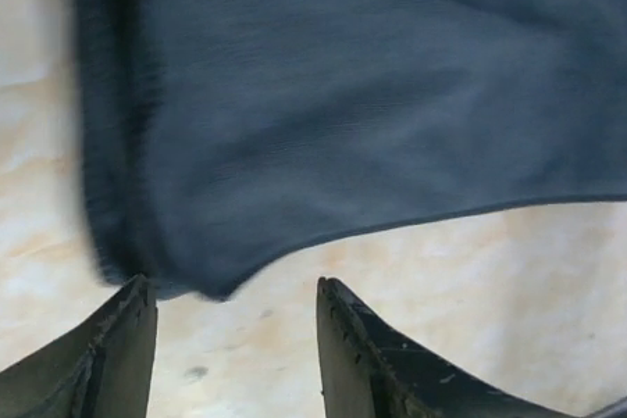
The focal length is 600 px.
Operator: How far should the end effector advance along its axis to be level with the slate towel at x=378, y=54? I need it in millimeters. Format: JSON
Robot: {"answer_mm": 134}
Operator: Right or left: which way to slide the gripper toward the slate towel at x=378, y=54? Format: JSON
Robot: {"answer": "right"}
